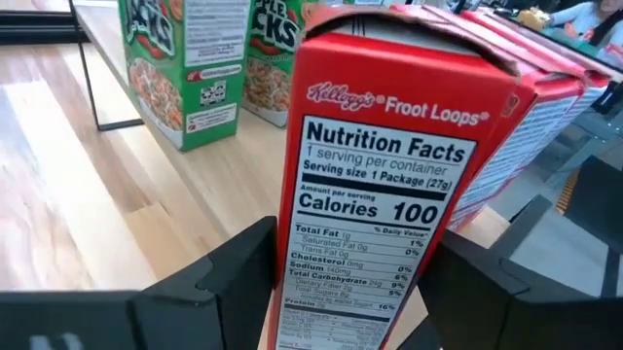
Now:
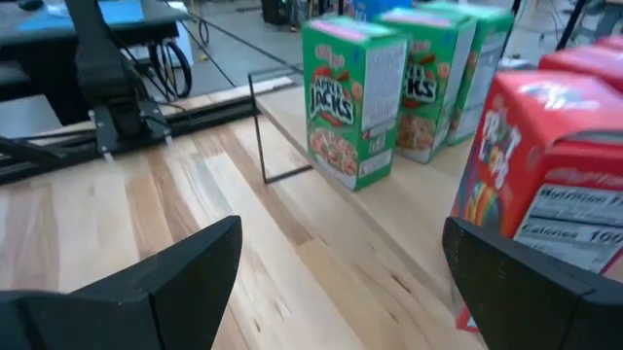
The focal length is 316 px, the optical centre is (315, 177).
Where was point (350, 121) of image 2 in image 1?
[171, 51]
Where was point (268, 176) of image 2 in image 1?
[102, 121]
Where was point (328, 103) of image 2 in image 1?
[144, 21]
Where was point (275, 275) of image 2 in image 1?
[87, 250]
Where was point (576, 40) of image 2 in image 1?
hidden
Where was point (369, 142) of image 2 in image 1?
[200, 87]
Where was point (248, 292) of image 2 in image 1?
[38, 271]
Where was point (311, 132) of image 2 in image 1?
[131, 64]
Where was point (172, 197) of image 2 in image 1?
out of view
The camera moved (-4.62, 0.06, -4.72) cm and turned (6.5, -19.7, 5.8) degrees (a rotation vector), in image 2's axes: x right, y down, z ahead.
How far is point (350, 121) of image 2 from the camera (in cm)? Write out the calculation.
Same point in image 1: (171, 51)
Lens distortion: small
Corrected for the turn = (171, 51) rotated by (-6.5, 19.7, -5.8) degrees = (282, 108)
Shift in x = 282 - 350 = -68 px
Pixels from centre = 282 - 315 = -33 px
Depth = (focal length · move right - pixels from centre · move ahead) / shift = (316 · (-4.62) - (-33) · (-4.72)) / (-68) = (-1459.92 - 155.76) / (-68) = -1615.68 / (-68) = 23.8 cm
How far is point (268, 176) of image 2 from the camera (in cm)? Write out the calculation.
Same point in image 1: (102, 121)
Lens distortion: small
Corrected for the turn = (102, 121) rotated by (-6.5, 19.7, -5.8) degrees = (234, 176)
Shift in x = 234 - 268 = -34 px
Pixels from centre = 234 - 315 = -81 px
Depth = (focal length · move right - pixels from centre · move ahead) / shift = (316 · (-4.62) - (-81) · (-4.72)) / (-34) = (-1459.92 - 382.32) / (-34) = -1842.24 / (-34) = 54.2 cm
